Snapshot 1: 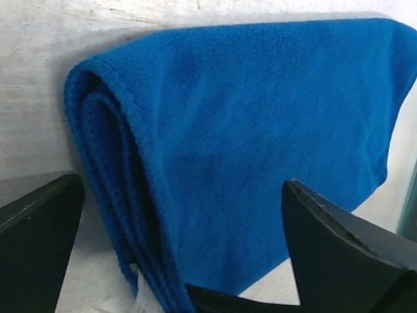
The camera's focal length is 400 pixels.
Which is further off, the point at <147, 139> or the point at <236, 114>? The point at <236, 114>.
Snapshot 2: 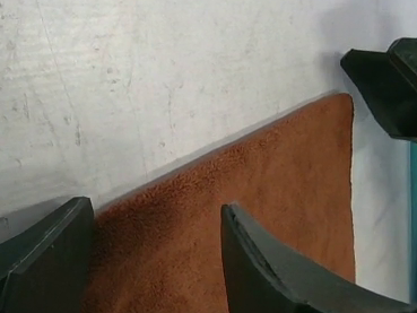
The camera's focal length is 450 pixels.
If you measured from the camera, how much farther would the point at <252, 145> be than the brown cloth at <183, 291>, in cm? 4.4 cm.
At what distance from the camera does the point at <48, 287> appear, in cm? 9.8 cm.
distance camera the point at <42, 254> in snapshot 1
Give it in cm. 11.2 cm.
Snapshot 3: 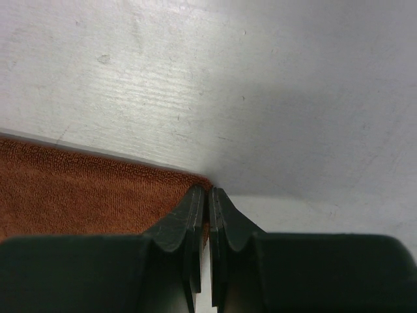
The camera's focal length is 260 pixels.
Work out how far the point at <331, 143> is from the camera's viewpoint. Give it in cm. 12.9 cm.
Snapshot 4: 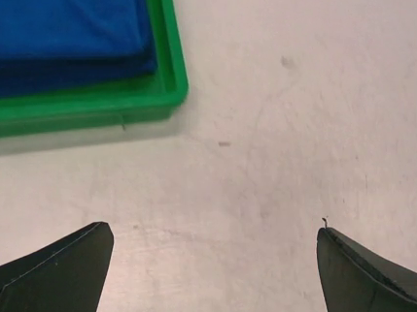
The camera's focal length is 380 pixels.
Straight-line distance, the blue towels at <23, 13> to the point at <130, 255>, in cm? 23.5 cm.
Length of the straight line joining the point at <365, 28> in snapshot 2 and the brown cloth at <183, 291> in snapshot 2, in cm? 30.1 cm.
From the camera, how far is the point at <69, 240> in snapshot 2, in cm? 11.8 cm.
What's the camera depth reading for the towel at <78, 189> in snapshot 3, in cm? 15.8 cm.
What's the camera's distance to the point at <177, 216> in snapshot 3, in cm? 9.4 cm.
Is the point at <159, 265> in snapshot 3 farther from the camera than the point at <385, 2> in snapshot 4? No.
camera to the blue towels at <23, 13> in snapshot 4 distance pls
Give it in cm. 35.2 cm.
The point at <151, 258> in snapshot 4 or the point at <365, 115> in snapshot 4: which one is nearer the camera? The point at <151, 258> in snapshot 4.
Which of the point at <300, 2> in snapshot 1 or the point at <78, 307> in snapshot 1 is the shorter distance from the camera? The point at <78, 307> in snapshot 1.
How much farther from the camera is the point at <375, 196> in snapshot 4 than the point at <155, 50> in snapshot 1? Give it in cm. 25.2 cm.
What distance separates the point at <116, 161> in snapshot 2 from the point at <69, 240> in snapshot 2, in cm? 5.2 cm.
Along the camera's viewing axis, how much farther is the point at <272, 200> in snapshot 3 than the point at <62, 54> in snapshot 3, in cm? 3.4 cm.
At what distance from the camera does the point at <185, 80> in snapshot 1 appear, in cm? 15.6 cm.
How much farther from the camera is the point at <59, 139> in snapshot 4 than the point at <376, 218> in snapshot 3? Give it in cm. 22.9 cm.
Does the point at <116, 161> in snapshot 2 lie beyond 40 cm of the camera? No.
